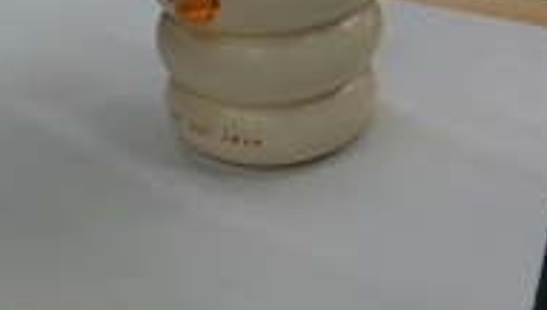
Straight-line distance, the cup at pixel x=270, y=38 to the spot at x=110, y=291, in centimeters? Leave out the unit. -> 11.8
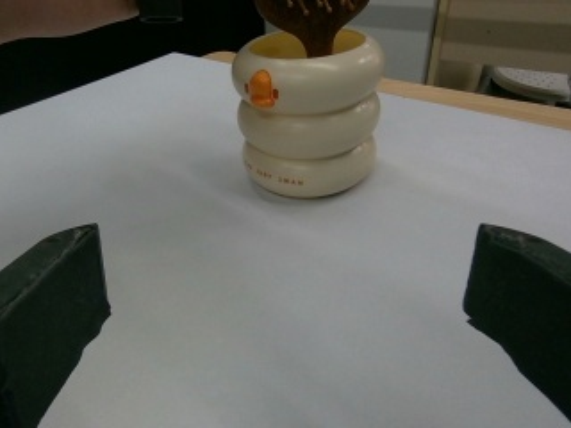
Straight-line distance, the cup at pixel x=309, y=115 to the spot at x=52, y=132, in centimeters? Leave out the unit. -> 32.0
